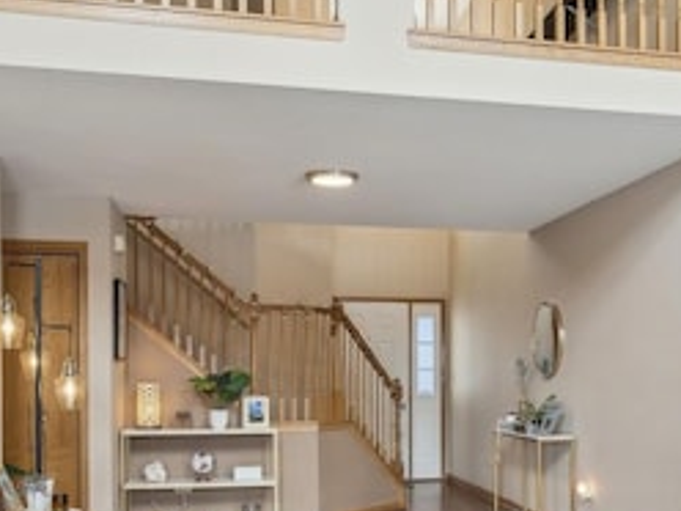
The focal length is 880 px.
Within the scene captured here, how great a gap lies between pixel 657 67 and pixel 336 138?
1.58 metres

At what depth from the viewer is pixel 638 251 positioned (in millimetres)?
5392

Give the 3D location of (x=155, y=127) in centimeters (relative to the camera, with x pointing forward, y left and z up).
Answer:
(442, 86, 59)

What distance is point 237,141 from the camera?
461 cm

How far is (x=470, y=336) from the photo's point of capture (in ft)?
30.4

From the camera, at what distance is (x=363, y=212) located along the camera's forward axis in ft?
21.2

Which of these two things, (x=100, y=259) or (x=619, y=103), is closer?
(x=619, y=103)

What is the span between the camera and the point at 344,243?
1004 cm

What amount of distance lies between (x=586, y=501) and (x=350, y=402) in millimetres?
2597

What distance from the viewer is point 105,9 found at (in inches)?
144

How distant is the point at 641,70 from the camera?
13.1 ft

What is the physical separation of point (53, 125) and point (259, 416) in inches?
117

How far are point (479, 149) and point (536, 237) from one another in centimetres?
284

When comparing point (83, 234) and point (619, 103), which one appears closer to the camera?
point (619, 103)

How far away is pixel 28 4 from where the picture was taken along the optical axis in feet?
12.0

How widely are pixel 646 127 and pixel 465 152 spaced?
37.9 inches

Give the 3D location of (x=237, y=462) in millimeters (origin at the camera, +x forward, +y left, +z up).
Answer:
(6759, 773, -1604)

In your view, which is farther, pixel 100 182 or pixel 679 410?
pixel 100 182

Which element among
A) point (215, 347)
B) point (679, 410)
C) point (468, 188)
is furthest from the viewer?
point (215, 347)

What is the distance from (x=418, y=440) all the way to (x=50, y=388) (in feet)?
16.2

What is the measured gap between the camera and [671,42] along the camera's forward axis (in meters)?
5.10

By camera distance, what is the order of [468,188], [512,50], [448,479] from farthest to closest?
[448,479] > [468,188] > [512,50]

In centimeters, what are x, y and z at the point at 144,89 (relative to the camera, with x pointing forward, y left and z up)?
(385, 79, 67)
